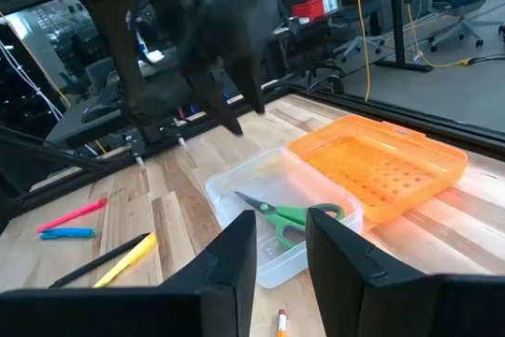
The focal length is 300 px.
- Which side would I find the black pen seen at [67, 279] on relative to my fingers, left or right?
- The answer is left.
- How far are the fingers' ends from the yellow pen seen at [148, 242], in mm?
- Distance is 357 millimeters.
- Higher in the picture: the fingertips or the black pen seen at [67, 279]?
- The fingertips are higher in the picture.
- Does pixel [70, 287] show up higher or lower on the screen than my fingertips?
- Pixel [70, 287] is lower in the photo.
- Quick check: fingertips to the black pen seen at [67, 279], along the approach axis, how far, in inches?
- Close to 9.2 inches.
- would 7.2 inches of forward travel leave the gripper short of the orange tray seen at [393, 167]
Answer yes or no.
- Yes
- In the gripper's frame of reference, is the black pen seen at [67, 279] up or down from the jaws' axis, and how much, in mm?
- The up/down move of the end effector in its own frame that lines it up with the black pen seen at [67, 279] is 231 millimeters down.
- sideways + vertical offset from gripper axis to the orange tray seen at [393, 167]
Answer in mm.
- It's 175 millimeters to the right and 81 millimeters down in the gripper's frame.
